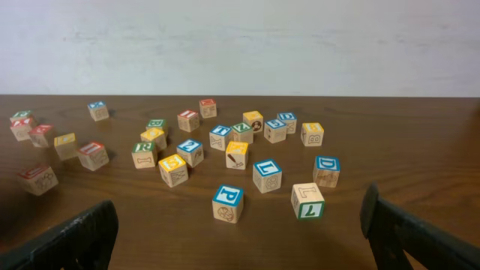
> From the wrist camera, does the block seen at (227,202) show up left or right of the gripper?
Left.
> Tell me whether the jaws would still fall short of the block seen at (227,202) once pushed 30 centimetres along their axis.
No.
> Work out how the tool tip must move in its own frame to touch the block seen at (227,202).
Left by 1.3 centimetres, down by 11.7 centimetres, forward by 15.0 centimetres.
